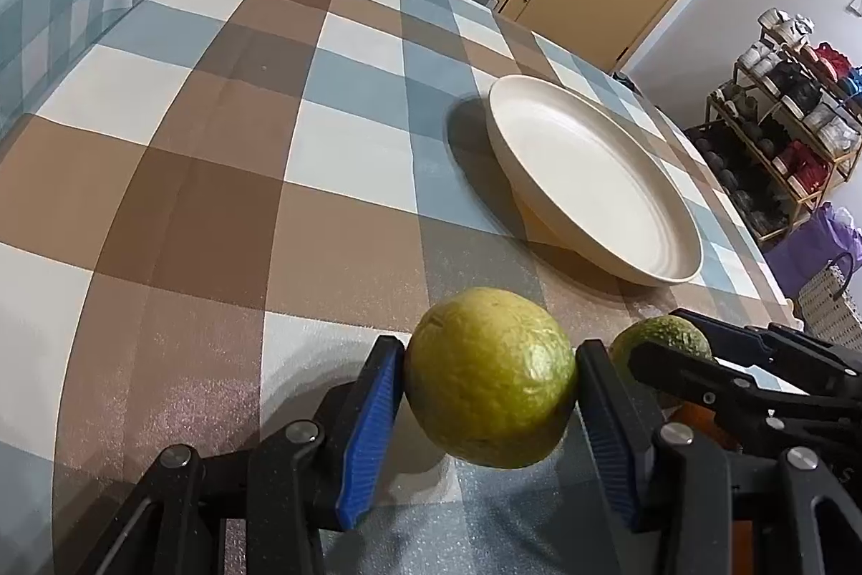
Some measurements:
If an object sitting exactly at the photo's centre swapped places with the cream plate at [570, 160], which way would that object move, left or right?
Answer:
right
Splitting the image down the middle and listing items per half, on which half's list, right or left, does the cream plate at [570, 160] appear?
Answer:
right
